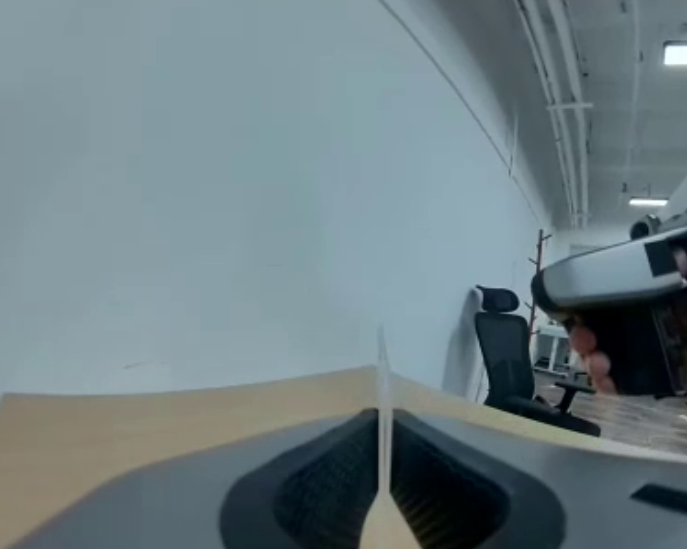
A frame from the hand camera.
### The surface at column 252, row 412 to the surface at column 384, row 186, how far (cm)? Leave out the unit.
76.9

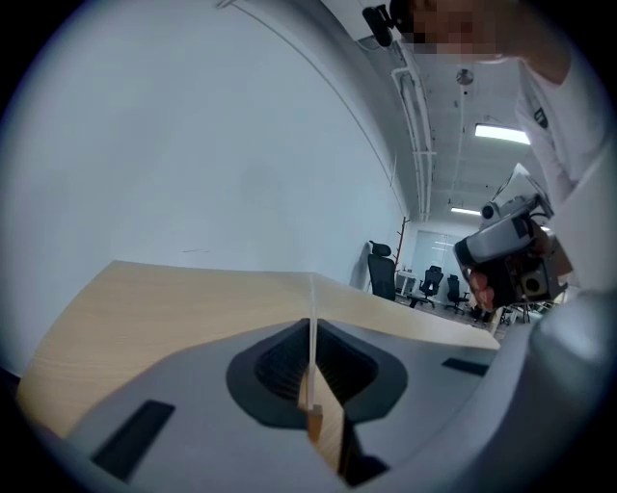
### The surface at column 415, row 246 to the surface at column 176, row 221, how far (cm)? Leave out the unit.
565.5

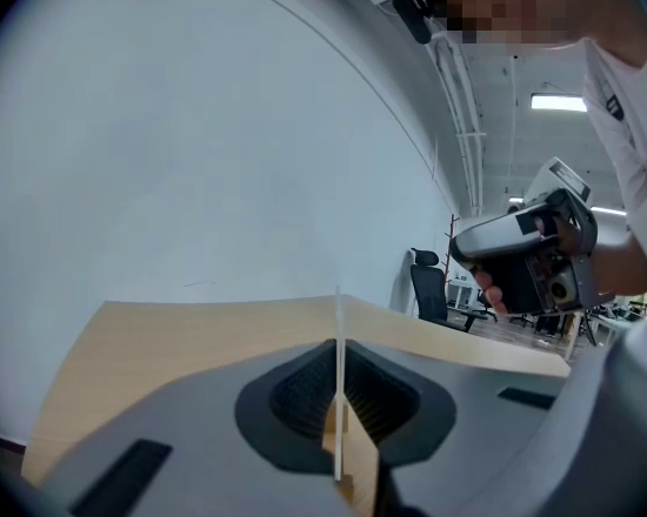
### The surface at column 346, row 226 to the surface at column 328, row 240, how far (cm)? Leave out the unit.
14.1

